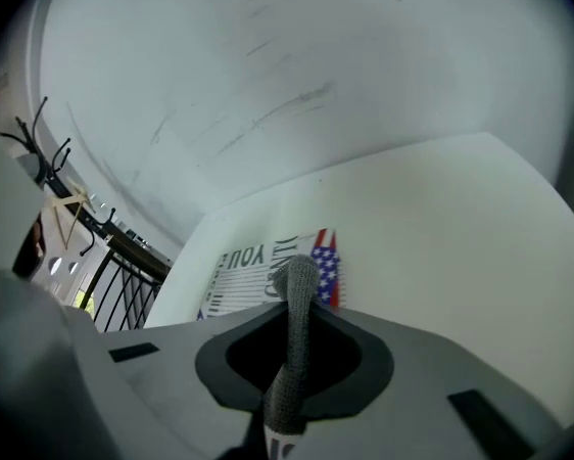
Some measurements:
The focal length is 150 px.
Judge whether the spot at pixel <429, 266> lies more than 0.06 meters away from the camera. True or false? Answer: True
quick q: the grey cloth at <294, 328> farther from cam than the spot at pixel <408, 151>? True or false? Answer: False
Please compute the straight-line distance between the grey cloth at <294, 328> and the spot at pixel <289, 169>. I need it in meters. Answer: Approx. 0.301 meters
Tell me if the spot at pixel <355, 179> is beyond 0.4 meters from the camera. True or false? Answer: False
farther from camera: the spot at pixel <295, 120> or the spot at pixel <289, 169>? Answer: The spot at pixel <289, 169>
